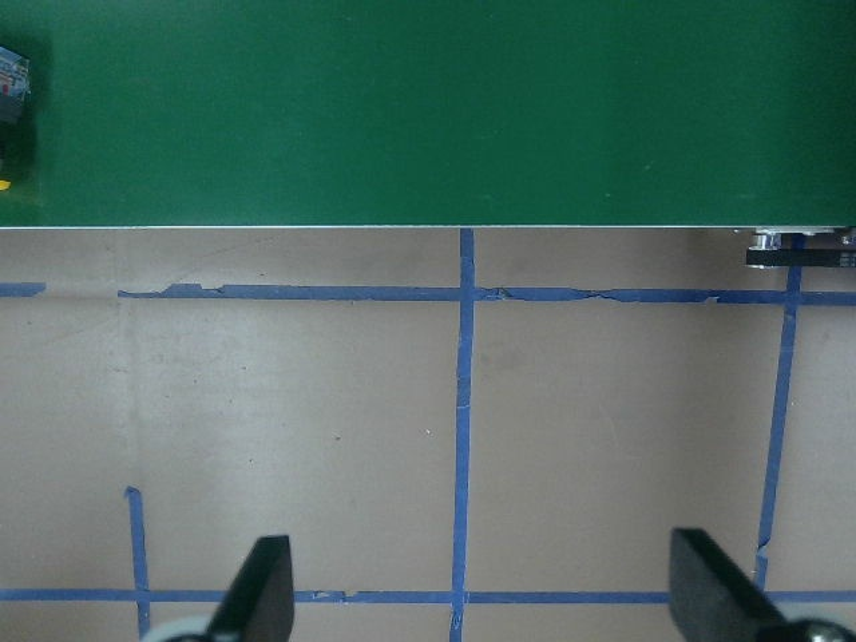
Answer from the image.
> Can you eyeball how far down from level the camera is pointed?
approximately 81 degrees
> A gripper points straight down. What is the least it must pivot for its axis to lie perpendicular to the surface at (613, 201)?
approximately 4 degrees
